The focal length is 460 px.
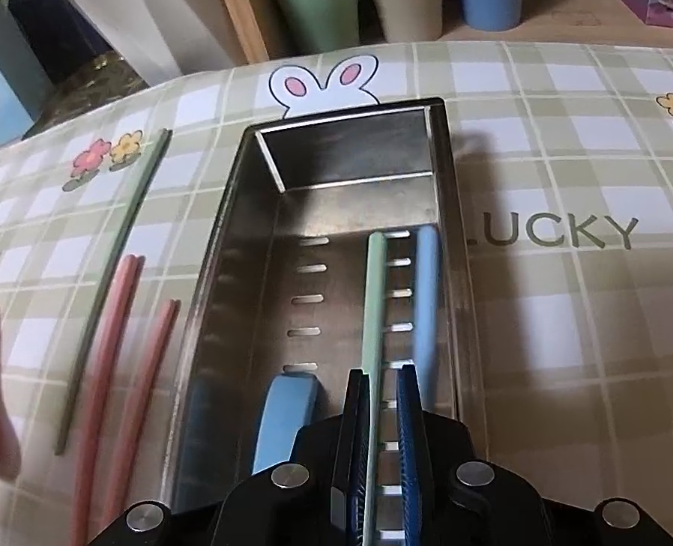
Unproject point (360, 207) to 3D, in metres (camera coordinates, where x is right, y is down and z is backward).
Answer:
(0.012, -0.032, -0.225)

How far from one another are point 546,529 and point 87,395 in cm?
20.6

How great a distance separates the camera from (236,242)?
0.188 metres

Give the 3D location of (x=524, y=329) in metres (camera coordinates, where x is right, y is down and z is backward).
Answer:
(0.072, 0.022, -0.166)

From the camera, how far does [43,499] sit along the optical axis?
0.167 m

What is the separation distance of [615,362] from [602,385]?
0.44 inches

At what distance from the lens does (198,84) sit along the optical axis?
1.050 feet

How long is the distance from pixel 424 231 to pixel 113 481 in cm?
17.4

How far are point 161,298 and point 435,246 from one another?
0.440 feet

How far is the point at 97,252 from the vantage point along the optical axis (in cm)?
25.5

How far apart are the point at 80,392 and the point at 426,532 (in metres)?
0.192

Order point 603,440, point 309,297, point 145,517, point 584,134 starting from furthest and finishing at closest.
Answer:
point 584,134 > point 309,297 > point 603,440 > point 145,517

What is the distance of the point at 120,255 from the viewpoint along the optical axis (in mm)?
247

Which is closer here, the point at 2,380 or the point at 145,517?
the point at 145,517

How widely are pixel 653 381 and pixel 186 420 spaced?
164 millimetres

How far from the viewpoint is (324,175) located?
23.5 centimetres

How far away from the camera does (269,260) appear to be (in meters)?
0.216

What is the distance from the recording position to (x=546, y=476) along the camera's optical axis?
5.19 inches

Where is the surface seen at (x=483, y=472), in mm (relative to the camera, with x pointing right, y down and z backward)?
(26, 37, -76)

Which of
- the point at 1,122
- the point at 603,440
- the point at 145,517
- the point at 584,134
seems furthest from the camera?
the point at 1,122

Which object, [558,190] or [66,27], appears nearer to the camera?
[558,190]

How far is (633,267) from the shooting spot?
0.168 meters

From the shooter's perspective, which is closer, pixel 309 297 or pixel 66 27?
pixel 309 297
